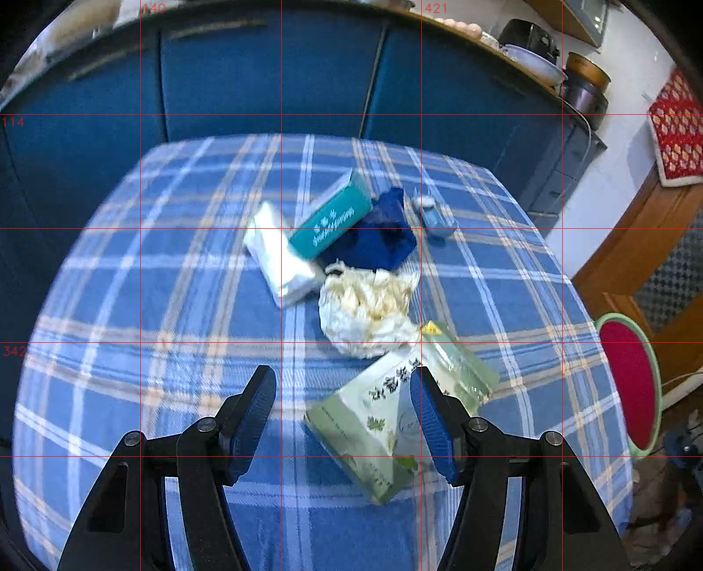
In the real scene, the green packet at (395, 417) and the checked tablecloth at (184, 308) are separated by 0.148 metres, point to point.
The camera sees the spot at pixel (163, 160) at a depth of 0.276 metres.
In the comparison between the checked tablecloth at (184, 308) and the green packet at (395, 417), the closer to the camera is the green packet.
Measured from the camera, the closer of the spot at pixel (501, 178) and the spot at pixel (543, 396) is the spot at pixel (543, 396).
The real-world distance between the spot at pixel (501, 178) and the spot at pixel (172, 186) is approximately 0.905 metres.
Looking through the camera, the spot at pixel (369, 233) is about 0.185 metres away.
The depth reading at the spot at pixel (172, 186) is 0.239 metres.
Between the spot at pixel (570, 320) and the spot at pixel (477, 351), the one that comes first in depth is the spot at pixel (477, 351).
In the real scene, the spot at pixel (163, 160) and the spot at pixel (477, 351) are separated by 0.425 metres, point to point.
